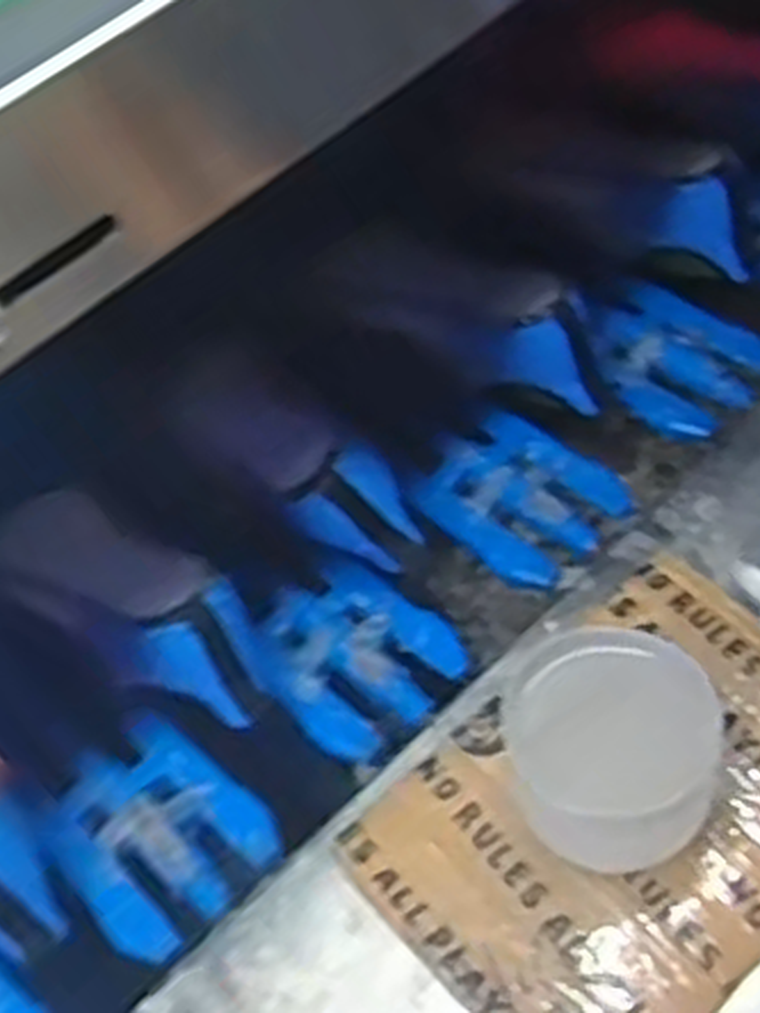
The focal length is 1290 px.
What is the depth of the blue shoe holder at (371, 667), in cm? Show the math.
Edges: (283, 592), (424, 719)
Real span ≈ 10.5 cm
Span in the image = √((424 − 283)² + (719 − 592)²) = 190 px
Distance from the camera = focal length × real span ÷ span in the image = 1290 × 10.5 ÷ 190 = 71.3 cm
